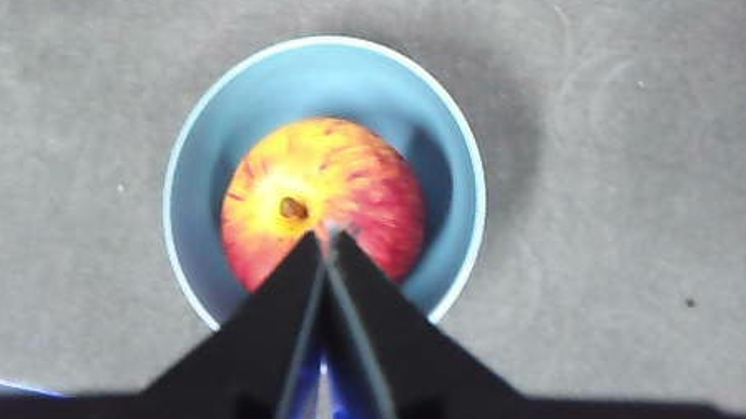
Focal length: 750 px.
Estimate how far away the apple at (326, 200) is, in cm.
27.8
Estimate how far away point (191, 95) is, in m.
0.354
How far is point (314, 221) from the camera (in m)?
0.261
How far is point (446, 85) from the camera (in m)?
0.324
